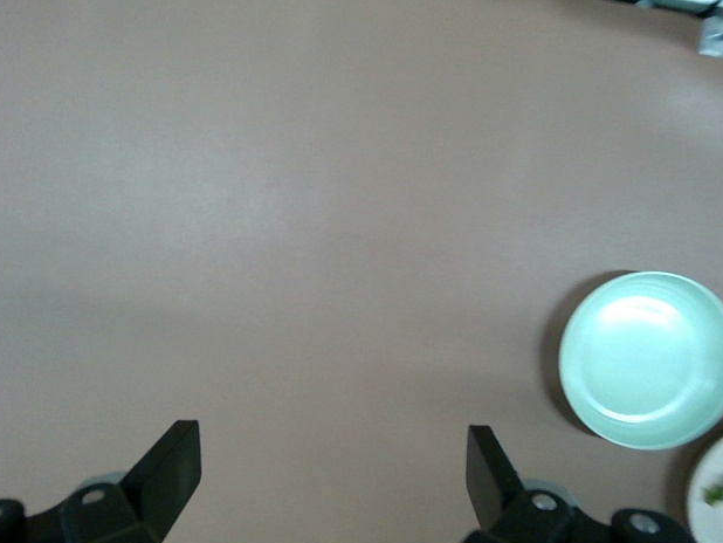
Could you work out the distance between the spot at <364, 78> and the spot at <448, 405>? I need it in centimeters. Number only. 38.5
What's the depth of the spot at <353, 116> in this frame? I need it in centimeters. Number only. 51.3
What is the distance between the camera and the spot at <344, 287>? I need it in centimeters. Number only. 51.9
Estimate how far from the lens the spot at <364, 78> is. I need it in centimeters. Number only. 51.1
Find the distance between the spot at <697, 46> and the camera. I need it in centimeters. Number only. 50.9
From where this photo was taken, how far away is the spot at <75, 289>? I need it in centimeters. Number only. 52.1
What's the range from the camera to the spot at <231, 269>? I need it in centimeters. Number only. 51.9
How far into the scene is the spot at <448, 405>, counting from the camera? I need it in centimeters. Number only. 52.3
